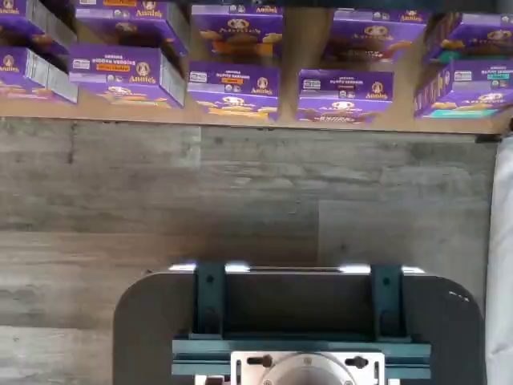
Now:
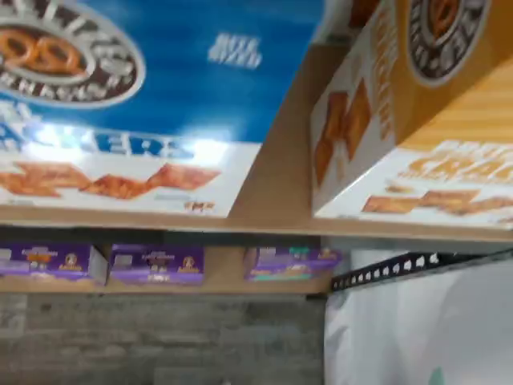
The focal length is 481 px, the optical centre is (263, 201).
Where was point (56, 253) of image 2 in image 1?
[248, 77]
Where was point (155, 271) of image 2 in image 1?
[343, 97]
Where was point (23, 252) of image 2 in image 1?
[218, 75]
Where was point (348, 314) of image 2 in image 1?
out of view
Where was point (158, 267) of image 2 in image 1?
[346, 93]
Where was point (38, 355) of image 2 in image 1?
[215, 183]
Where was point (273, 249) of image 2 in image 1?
[469, 74]
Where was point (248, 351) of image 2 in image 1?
[411, 190]
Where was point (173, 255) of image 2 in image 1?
[361, 81]
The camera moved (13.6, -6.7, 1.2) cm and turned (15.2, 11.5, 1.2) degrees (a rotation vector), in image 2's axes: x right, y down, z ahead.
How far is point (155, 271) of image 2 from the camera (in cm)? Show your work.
Same point in image 1: (343, 97)
Lens distortion: small
Corrected for the turn = (343, 97) rotated by (-15.2, -11.5, -1.2) degrees = (244, 226)
Parallax in x = 244 − 155 = 89 px
Pixels from centre = 244 − 263 = -19 px
Depth = (focal length × move right − pixels from centre × move ahead) ÷ parallax = (481 × 13.6 − (-19) × 1.2) ÷ 89 = (6541.6 − (-22.8)) ÷ 89 = 6564.4 ÷ 89 = 73.8 cm
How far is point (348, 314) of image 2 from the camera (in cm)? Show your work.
Same point in image 1: out of view, so can't triangulate
Estimated depth ≈ 97.1 cm
